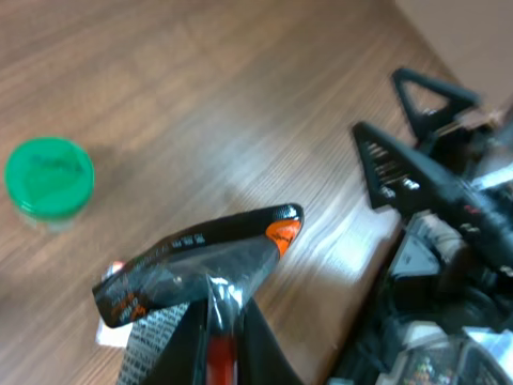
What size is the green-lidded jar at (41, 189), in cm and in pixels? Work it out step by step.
Real size ≈ 7.1 cm
Edge pixels: (23, 217), (73, 142)
Apparent size = √((73 - 23)² + (217 - 142)²) = 90 px
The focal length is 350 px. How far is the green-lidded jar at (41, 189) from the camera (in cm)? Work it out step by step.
Depth = focal length · real size / apparent size = 350 · 7.1 / 90 = 27.6 cm
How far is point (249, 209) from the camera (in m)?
0.441
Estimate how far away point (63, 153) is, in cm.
28.4
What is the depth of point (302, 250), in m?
0.457
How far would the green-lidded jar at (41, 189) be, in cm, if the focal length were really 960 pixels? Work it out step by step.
Depth = focal length · real size / apparent size = 960 · 7.1 / 90 = 75.7 cm
